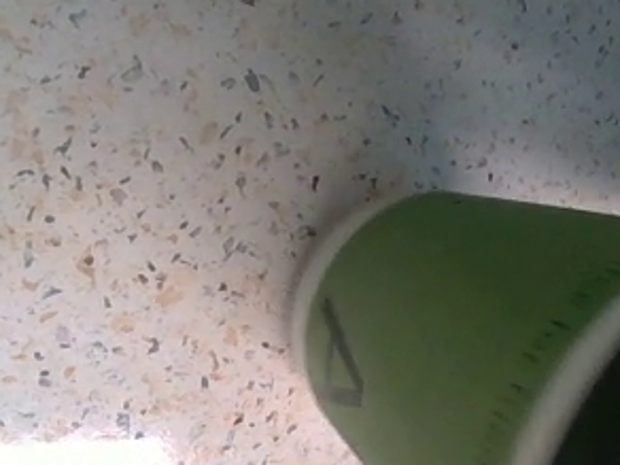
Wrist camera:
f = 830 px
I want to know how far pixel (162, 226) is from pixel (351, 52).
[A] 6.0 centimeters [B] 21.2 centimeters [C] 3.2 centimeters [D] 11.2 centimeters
A
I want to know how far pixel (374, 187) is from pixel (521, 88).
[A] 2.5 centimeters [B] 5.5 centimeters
B
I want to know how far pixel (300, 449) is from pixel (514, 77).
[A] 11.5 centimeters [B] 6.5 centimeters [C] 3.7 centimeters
A
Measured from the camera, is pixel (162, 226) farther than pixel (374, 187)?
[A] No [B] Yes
A
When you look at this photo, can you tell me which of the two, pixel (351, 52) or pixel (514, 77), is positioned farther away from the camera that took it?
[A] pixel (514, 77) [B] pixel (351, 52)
A
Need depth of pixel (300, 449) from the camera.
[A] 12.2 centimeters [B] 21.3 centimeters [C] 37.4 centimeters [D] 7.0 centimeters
B
